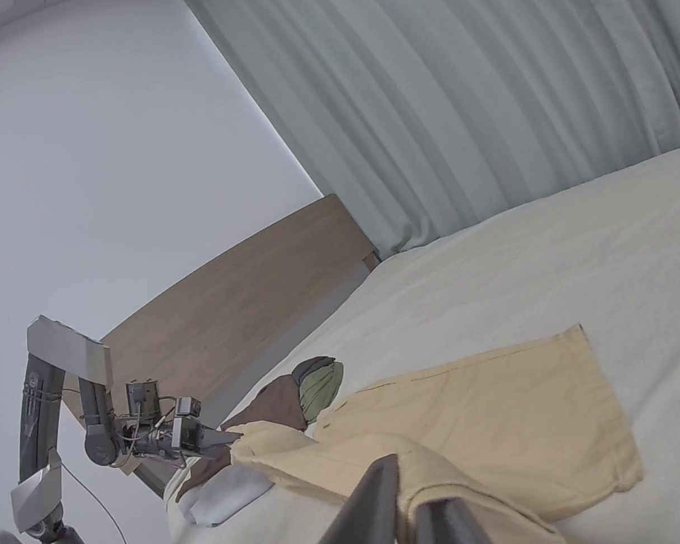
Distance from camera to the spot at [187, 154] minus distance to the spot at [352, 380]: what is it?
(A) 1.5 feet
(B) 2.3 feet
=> B
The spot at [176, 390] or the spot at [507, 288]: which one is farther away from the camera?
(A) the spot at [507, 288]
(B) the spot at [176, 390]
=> B
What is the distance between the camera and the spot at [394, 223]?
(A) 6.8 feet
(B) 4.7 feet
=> B
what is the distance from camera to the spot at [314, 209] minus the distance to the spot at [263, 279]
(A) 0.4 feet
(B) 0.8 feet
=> B
